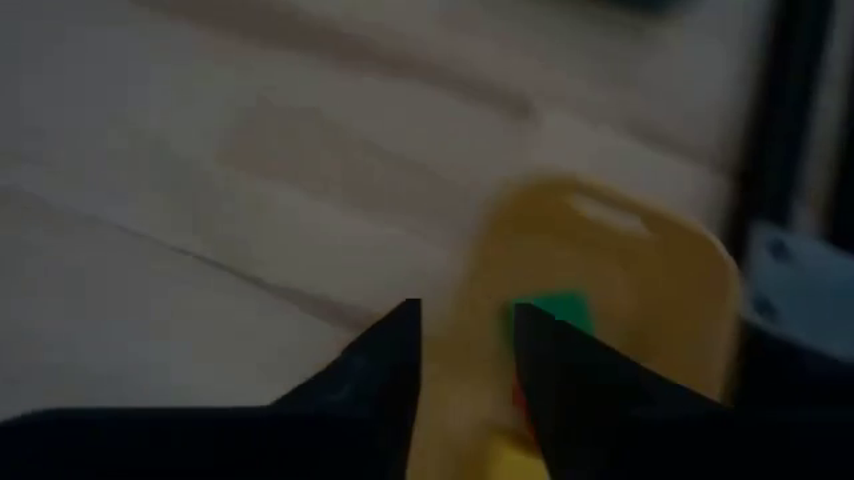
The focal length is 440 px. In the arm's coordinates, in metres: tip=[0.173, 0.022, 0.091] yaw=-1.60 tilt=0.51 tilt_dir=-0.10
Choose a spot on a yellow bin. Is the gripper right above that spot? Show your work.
Yellow bin: at (602, 288)
Going straight down, the gripper lands at: (448, 313)
Offset right in the image ≈ 0.078 m
Offset up in the image ≈ 0.012 m
Image right, in the arm's axes = (cos(yaw), sin(yaw)) = (cos(-1.60), sin(-1.60)) = (-0.029, -1.000)
Image up, in the arm's axes = (-sin(yaw), cos(yaw)) = (1.000, -0.029)
Move = offset right × image right + offset up × image up = 0.078 × (-0.029, -1.000) + 0.012 × (1.000, -0.029) = (0.010, -0.078) m
Goal = tip + move = (0.173, 0.022) + (0.010, -0.078) = (0.183, -0.056) m
Distance to move = √(0.010² + (-0.078)²) = 0.079 m
Lined up (within 0.02 m)? 0.079 ≥ 0.02, so no
